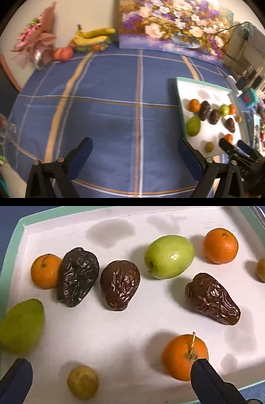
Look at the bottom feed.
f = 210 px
Input: width check, the small yellowish fruit at <83, 382> vs 0.047 m: is it wider
Write 1 for yes and 0 for no.
Output: 0
Input: Camera distance of the stemmed orange at <180, 353>, in meters? No need to be exact. Tell me briefly.
Output: Roughly 0.14 m from the viewpoint.
Input: Estimate how far from the lens the tray at <6, 285> is. In meters, please. No need to be exact. Answer in a sentence.
Output: The camera is 0.21 m from the tray at <6, 285>.
